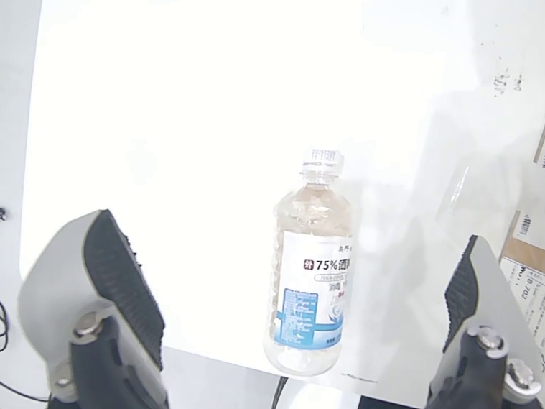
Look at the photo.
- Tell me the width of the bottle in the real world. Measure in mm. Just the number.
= 57
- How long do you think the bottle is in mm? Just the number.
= 178
